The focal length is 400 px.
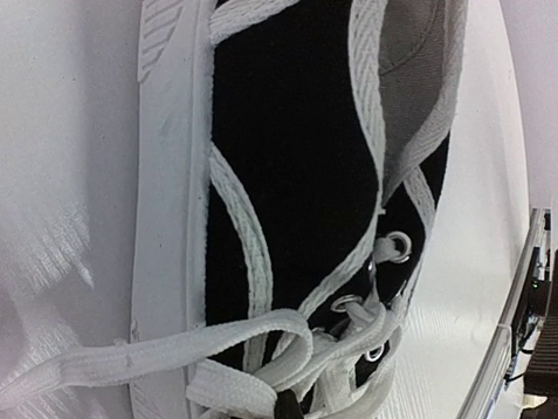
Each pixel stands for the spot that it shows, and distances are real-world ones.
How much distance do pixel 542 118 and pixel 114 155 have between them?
68.1cm

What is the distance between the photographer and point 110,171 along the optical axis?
0.11m

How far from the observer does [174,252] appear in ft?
0.30

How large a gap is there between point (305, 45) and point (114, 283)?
8.5cm

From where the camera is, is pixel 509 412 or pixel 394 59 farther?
pixel 509 412

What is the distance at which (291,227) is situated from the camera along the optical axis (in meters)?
0.09

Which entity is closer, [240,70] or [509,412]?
[240,70]

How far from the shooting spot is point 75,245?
0.10 m

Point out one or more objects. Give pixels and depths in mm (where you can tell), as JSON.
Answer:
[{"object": "crossing laces", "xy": [290, 366]}, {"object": "white sole", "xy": [172, 163], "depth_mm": 91}, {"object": "sneaker", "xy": [295, 139], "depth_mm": 82}]

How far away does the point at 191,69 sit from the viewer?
8.4 centimetres

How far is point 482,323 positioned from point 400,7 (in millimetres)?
409

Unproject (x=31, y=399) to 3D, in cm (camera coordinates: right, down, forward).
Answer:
(-7.1, 5.5, 9.0)

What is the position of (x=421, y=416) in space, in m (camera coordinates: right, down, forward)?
(0.122, 0.175, 0.293)

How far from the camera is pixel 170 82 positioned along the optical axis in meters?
0.09

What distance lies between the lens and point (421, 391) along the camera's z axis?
0.933 ft

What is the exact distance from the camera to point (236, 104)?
0.08 metres

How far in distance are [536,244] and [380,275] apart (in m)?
0.68

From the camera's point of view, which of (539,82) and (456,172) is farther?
(539,82)
